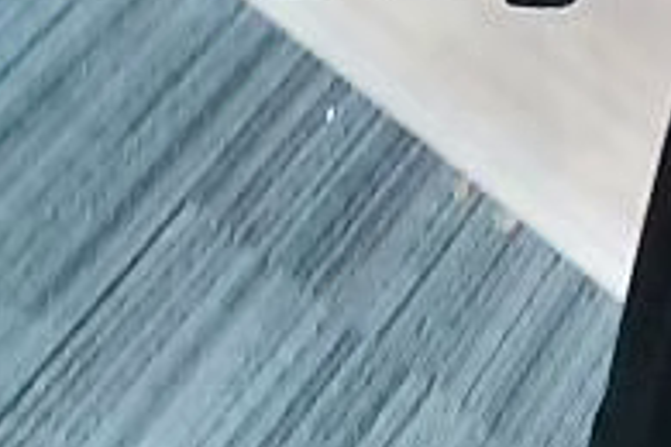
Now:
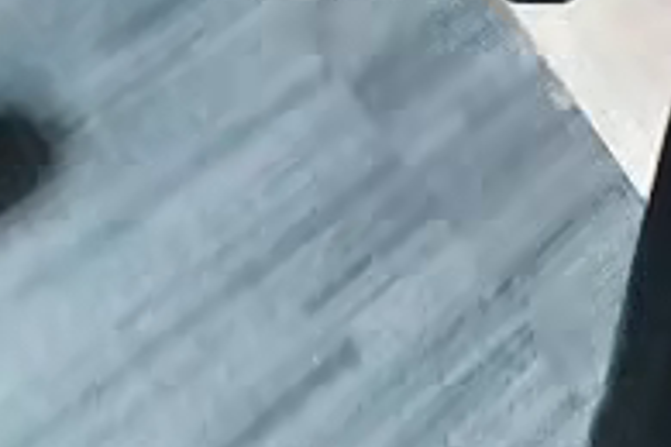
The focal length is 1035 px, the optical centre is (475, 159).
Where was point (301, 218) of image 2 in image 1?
[274, 418]
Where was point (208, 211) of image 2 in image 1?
[179, 441]
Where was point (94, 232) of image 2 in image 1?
out of view
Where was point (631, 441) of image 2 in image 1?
on the gripper
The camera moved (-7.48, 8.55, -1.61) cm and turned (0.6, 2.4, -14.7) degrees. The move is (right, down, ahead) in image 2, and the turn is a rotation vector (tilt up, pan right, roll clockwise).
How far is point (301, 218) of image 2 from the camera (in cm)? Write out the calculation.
In image 1: (274, 418)
Lens distortion: small
With the camera's turn undone = (274, 418) rotated by (-0.6, -2.4, 14.7) degrees = (167, 366)
Parallax in y = 366 - 218 = 148 px
Pixels from centre = 366 - 159 = 207 px
Depth = (focal length * move down - pixels from centre * move ahead) / parallax = (1035 * 8.55 - 207 * (-1.61)) / 148 = (8849.25 - (-333.27)) / 148 = 9182.52 / 148 = 62.0 cm
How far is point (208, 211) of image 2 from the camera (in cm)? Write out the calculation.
In image 1: (179, 441)
Lens distortion: small
With the camera's turn undone = (179, 441) rotated by (-0.6, -2.4, 14.7) degrees = (66, 365)
Parallax in y = 365 - 211 = 154 px
Pixels from centre = 365 - 159 = 206 px
Depth = (focal length * move down - pixels from centre * move ahead) / parallax = (1035 * 8.55 - 206 * (-1.61)) / 154 = (8849.25 - (-331.66)) / 154 = 9180.91 / 154 = 59.6 cm
